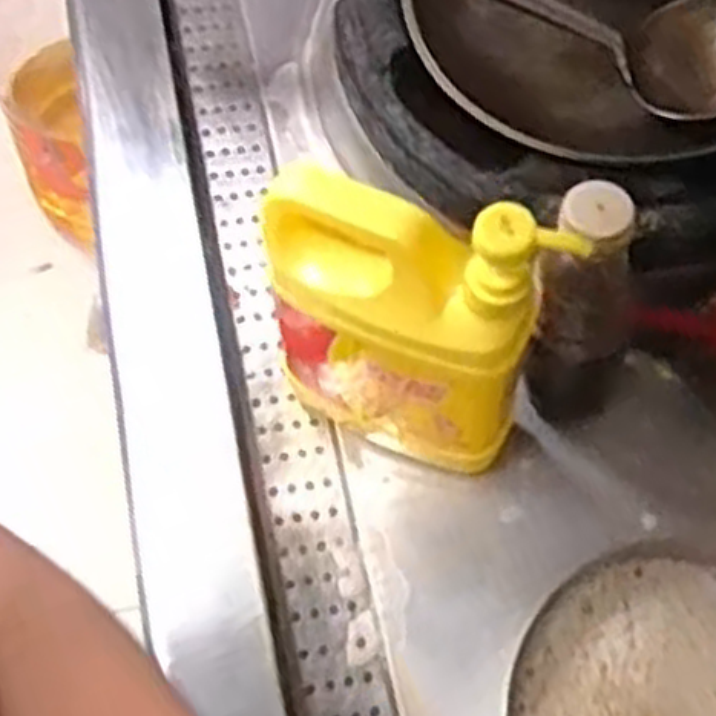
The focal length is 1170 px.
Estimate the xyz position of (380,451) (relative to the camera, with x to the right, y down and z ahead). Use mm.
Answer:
(15, 60, 757)

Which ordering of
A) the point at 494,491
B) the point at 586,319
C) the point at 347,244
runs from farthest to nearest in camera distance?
the point at 494,491 > the point at 586,319 > the point at 347,244

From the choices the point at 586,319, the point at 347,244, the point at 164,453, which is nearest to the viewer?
the point at 347,244

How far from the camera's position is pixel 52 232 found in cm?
170.1

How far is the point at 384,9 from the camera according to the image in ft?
2.614

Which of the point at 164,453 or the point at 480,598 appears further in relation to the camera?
the point at 164,453

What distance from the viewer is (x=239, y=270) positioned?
0.824m

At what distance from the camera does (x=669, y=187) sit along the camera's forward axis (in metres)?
0.732

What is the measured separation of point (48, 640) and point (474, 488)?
0.415 m

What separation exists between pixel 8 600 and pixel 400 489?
395 mm

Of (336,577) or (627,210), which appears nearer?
(627,210)

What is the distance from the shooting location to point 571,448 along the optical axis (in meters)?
0.759

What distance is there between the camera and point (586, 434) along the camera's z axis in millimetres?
765

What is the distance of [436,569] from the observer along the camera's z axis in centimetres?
73.1

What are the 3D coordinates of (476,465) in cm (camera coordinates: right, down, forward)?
(7.4, 6.7, 73.9)

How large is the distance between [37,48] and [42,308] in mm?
353

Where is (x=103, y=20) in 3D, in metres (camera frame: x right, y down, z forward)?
(-0.192, -0.254, 0.879)

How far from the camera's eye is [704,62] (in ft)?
2.729

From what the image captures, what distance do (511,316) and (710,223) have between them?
9.20 inches

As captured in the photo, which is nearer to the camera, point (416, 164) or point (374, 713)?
point (374, 713)

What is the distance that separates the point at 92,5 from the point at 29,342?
0.846 m

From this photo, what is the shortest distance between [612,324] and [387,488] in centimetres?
17.9

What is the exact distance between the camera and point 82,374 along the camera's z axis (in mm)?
1649
